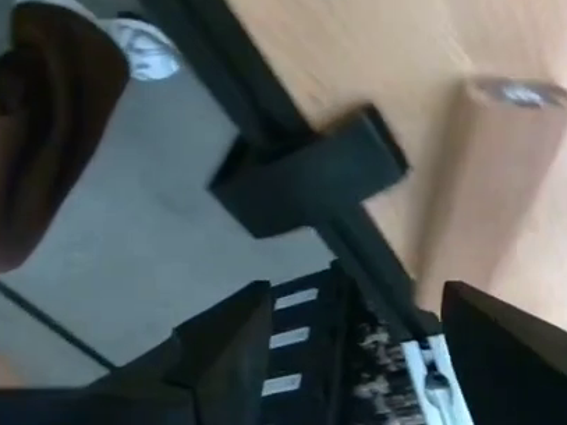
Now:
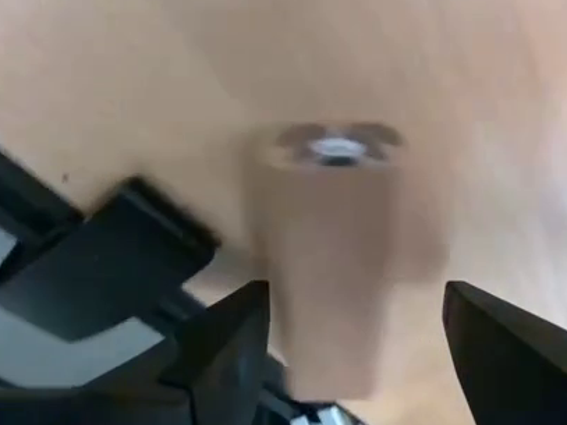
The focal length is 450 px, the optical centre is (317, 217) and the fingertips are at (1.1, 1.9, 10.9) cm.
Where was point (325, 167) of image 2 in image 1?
[517, 107]
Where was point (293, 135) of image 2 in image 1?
[495, 81]
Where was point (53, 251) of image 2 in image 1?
[281, 161]
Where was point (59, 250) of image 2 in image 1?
[286, 160]
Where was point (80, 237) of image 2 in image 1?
[311, 150]
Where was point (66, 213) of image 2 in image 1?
[297, 127]
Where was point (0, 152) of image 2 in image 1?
[269, 67]
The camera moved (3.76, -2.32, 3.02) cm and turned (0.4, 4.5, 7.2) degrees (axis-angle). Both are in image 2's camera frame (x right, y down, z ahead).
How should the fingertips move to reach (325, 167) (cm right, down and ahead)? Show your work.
Same point in image 1: (517, 107)
Lens distortion: small
Corrected for the turn = (517, 107) rotated by (-0.4, -4.5, -7.2) degrees = (461, 92)
Shift in x = 461 - 325 = 136 px
Pixels from centre = 461 - 317 = 144 px
Depth = (focal length * move right - pixels from centre * move ahead) / shift = (450 * 3.76 - 144 * 3.02) / 136 = (1692 - 434.88) / 136 = 1257.12 / 136 = 9.2 cm
Right of the camera = (x - centre x) * depth / focal length = (325 - 317) * 9.2 / 450 = 0.2 cm
Down from the camera = (y - centre y) * depth / focal length = (167 - 217) * 9.2 / 450 = -1.0 cm
Offset = (right, down, depth) - fingertips = (0.2, -1.0, 9.2) - (1.1, 1.9, 10.9) = (-0.9, -2.9, -1.7) cm
Is that point where the fingertips would close? no
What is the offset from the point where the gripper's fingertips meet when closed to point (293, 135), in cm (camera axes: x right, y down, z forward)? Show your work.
Same point in image 1: (495, 81)
Lens distortion: small
Corrected for the turn = (495, 81) rotated by (-0.4, -4.5, -7.2) degrees = (438, 69)
Shift in x = 438 - 293 = 145 px
Pixels from centre = 438 - 317 = 121 px
Depth = (focal length * move right - pixels from centre * move ahead) / shift = (450 * 3.76 - 121 * 3.02) / 145 = (1692 - 365.42) / 145 = 1326.58 / 145 = 9.1 cm
Right of the camera = (x - centre x) * depth / focal length = (293 - 317) * 9.1 / 450 = -0.5 cm
Down from the camera = (y - centre y) * depth / focal length = (135 - 217) * 9.1 / 450 = -1.7 cm
Offset = (right, down, depth) - fingertips = (-0.5, -1.7, 9.1) - (1.1, 1.9, 10.9) = (-1.6, -3.6, -1.8) cm
Is that point where the fingertips would close? no
